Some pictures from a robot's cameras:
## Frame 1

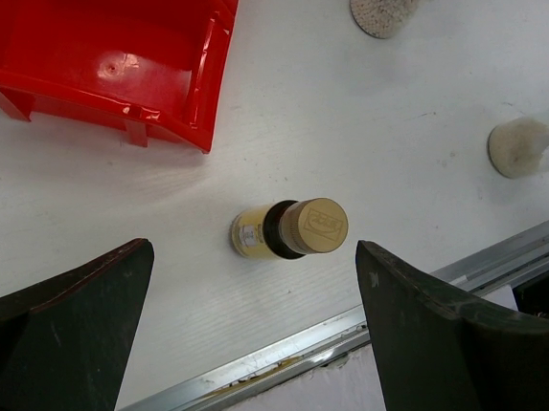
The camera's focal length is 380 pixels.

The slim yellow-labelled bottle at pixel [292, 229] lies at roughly 19 cm from the camera.
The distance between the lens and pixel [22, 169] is 28 cm.
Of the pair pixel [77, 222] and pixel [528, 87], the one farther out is pixel [528, 87].
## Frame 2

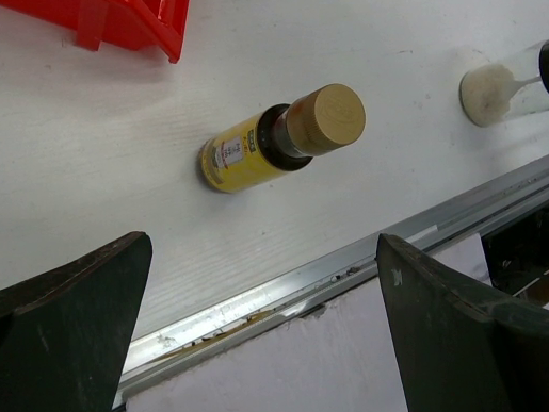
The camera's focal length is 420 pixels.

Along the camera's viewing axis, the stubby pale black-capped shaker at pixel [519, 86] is 39 cm out.
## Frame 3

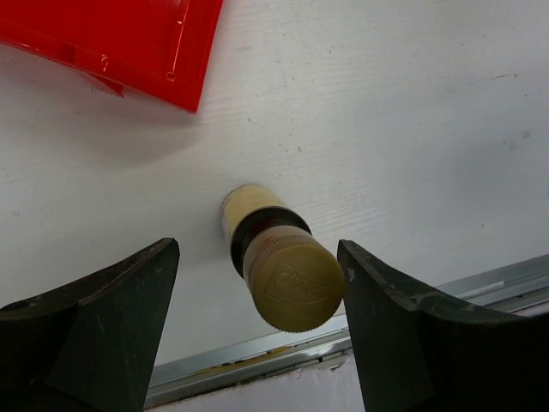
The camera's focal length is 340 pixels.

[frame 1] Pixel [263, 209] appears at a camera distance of 25 cm.
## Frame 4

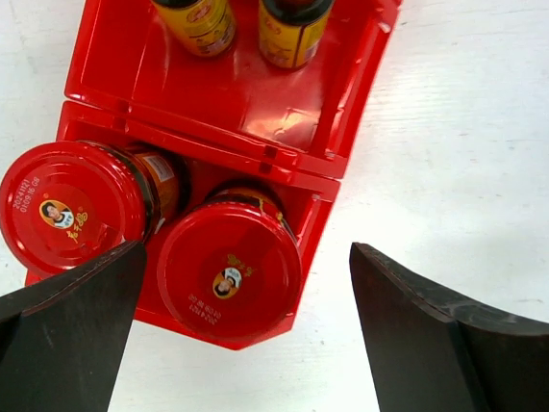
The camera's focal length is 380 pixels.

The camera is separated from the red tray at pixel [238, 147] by 22 cm.
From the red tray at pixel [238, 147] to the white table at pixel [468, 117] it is 19 cm.
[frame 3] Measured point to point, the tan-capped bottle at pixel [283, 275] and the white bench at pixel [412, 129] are 21 cm apart.
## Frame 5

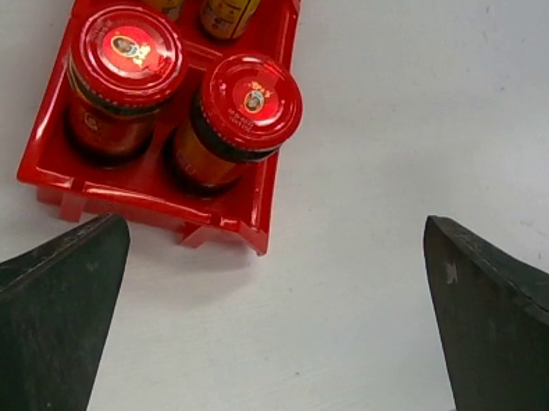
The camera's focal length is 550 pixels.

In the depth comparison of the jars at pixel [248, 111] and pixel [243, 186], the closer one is the jars at pixel [248, 111].
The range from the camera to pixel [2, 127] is 41 cm.
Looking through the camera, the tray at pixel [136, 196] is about 35 cm away.
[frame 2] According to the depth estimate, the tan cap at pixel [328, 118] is 18 cm from the camera.
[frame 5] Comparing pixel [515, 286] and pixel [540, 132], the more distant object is pixel [540, 132].
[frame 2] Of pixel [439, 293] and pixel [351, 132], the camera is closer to pixel [439, 293].
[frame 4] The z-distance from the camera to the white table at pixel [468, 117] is 30 cm.
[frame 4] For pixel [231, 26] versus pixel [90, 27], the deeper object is pixel [231, 26].
